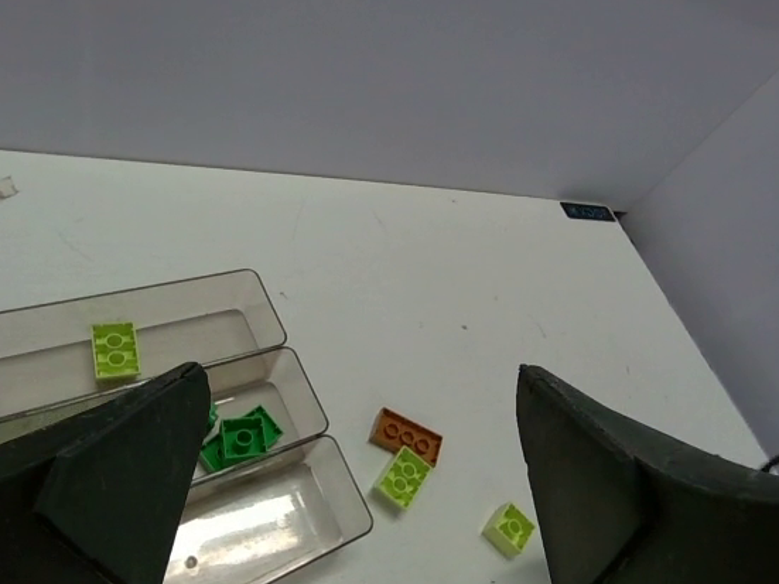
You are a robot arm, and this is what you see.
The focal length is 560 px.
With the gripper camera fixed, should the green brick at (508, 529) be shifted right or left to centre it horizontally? Left
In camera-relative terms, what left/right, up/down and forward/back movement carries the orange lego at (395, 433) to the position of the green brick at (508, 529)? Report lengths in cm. Right 9.8 centimetres / down 7.9 centimetres / back 2.4 centimetres
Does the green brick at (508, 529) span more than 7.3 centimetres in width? No
